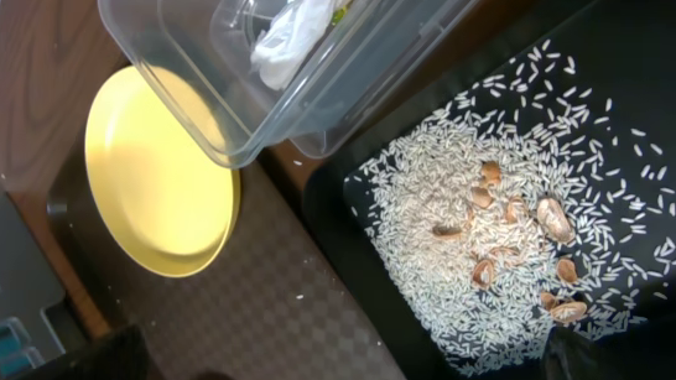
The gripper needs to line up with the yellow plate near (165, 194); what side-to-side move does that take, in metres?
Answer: 0.164 metres to the left
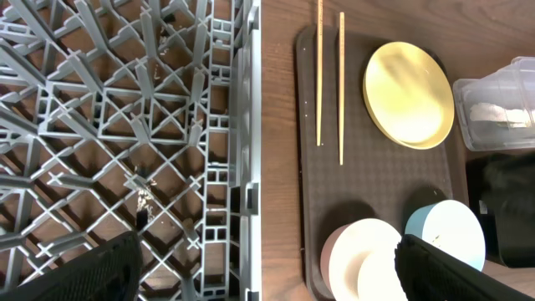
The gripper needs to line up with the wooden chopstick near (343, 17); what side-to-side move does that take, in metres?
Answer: 0.117 metres to the right
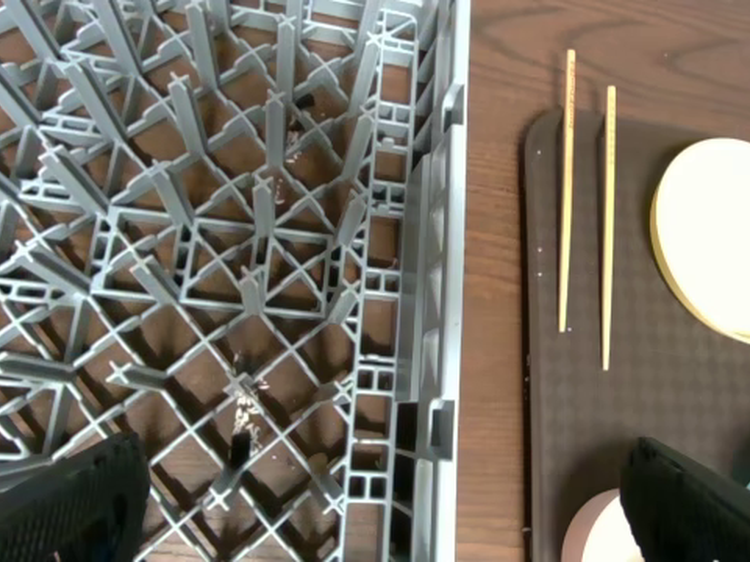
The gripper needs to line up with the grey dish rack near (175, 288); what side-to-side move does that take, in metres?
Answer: 0.128 metres to the left
